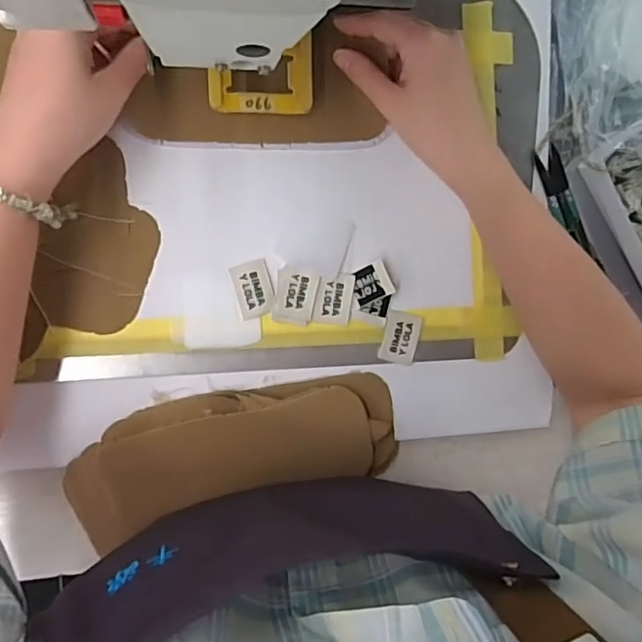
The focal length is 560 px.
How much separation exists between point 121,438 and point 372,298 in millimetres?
204

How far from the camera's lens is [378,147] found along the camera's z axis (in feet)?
1.359

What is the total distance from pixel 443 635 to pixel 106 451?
0.264 meters

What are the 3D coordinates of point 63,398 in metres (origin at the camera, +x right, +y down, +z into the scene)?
(-0.179, 0.054, 0.395)

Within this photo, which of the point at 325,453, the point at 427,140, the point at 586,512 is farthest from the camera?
the point at 325,453

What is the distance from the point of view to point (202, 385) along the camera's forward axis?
1.330 feet

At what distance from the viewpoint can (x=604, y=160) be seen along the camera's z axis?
0.417m

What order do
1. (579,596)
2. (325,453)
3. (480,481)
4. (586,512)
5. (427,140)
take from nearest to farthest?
(579,596), (586,512), (427,140), (325,453), (480,481)

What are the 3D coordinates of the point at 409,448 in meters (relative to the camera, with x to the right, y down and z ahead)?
(0.073, 0.104, 0.459)

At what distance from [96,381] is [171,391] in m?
0.052

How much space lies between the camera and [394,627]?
0.238 metres

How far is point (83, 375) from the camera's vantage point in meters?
0.396

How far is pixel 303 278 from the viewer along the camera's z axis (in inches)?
16.07

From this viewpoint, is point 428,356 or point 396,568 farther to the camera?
point 428,356

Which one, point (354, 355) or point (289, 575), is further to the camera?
point (354, 355)

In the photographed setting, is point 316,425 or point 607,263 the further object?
point 607,263

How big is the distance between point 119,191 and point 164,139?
48mm

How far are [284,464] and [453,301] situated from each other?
0.179 metres

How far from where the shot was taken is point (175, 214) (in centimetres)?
39.3

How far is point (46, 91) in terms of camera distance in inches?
12.15

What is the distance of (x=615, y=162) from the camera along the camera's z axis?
417 mm

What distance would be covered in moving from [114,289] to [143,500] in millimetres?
152

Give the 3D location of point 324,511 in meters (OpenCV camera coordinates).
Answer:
(0.002, 0.110, 0.328)
